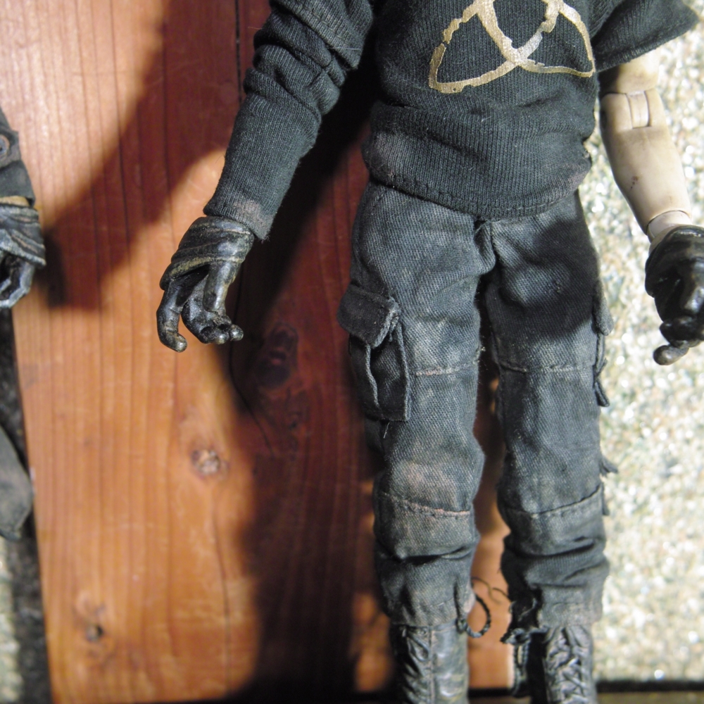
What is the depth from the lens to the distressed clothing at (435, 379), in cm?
24.0
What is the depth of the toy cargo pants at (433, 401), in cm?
24.0
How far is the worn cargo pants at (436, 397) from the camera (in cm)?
24.0
